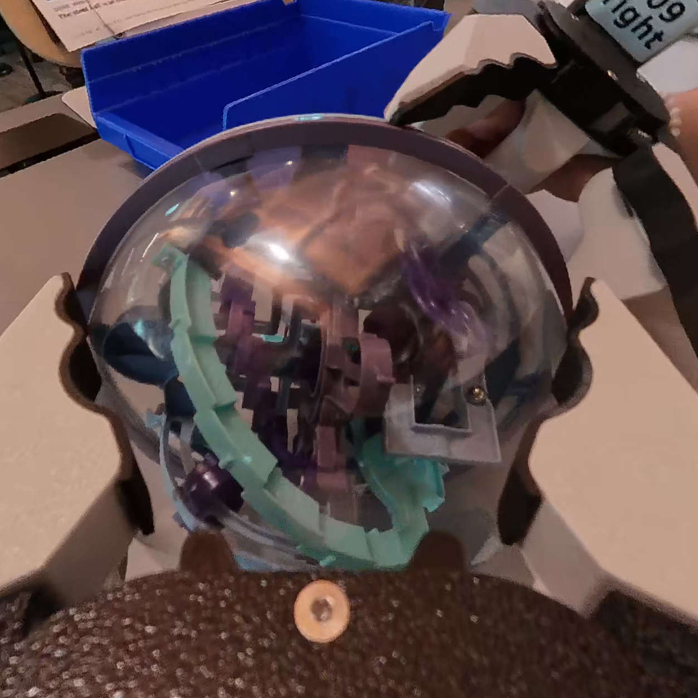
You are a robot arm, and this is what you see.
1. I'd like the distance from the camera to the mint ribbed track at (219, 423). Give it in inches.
~4 inches
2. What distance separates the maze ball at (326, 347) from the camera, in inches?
~5 inches
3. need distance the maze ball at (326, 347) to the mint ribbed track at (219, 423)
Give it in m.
~0.03 metres
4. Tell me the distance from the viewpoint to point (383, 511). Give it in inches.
~5 inches
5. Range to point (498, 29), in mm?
~147 millimetres
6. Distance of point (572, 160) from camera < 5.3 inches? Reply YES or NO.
NO
